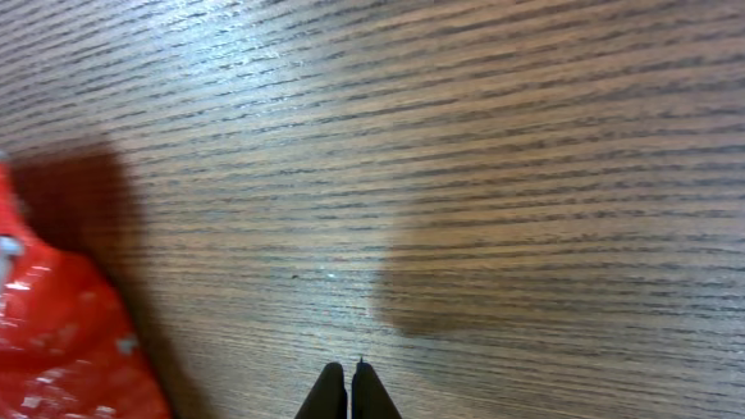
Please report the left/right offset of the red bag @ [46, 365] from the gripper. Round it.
9 cm to the left or so.
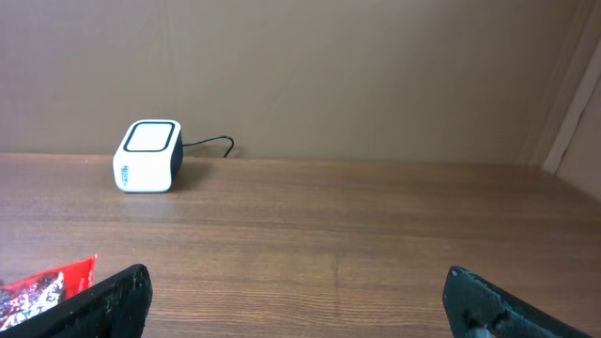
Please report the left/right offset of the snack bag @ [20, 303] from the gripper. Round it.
23 cm to the left or so.
